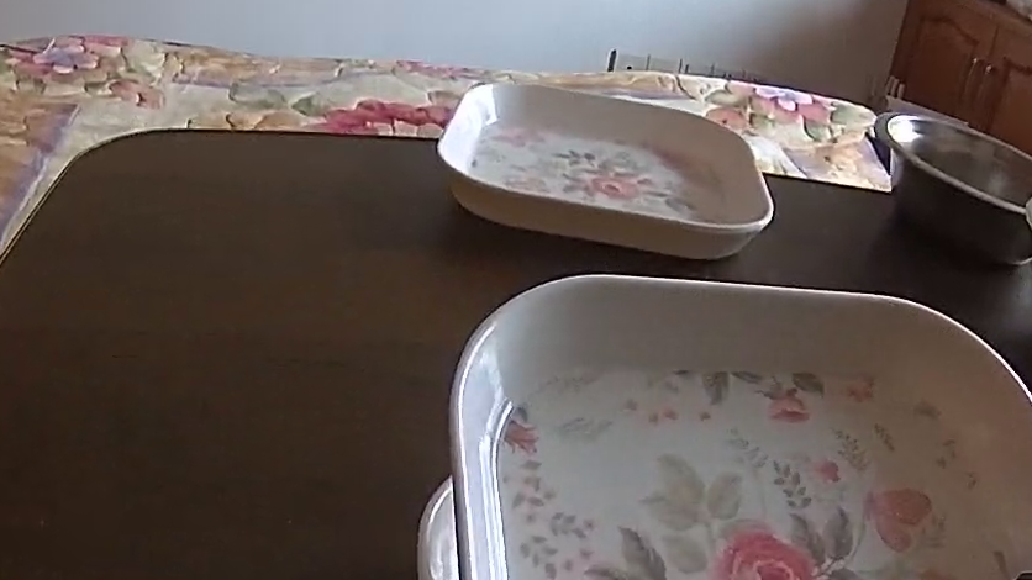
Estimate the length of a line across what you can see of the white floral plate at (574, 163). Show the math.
True span ≈ 15.2 cm
Edges: (441, 138), (770, 198)
Span in pixels = √((770 − 441)² + (198 − 138)²) = 334 px
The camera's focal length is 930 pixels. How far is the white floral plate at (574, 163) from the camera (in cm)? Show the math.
Distance = focal length × true span ÷ span in pixels = 930 × 15.2 ÷ 334 = 42.3 cm
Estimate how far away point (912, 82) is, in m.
2.051
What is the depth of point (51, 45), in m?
1.153
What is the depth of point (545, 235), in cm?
37.8
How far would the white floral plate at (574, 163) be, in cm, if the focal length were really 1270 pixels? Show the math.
Distance = focal length × true span ÷ span in pixels = 1270 × 15.2 ÷ 334 = 57.8 cm
